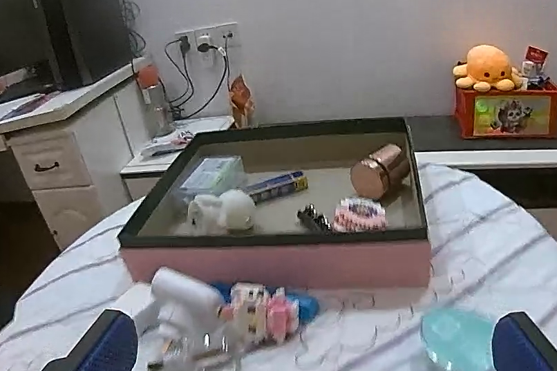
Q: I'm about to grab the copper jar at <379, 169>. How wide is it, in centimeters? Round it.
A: 7 centimeters
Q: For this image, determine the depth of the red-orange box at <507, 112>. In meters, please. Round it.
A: 1.20 meters
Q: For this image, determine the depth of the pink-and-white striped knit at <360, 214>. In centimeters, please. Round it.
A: 40 centimeters
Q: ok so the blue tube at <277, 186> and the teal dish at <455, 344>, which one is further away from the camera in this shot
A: the blue tube
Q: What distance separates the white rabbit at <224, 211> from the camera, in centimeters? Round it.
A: 42 centimeters
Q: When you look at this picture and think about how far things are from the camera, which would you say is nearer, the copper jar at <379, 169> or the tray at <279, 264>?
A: the tray
